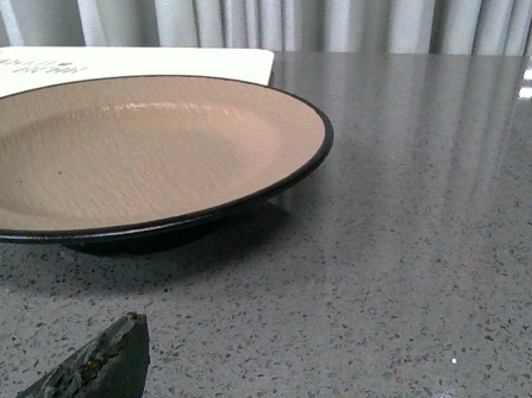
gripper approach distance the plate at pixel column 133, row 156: 0.203 m
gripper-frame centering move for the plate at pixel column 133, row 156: left: 0.109 m; down: 0.044 m
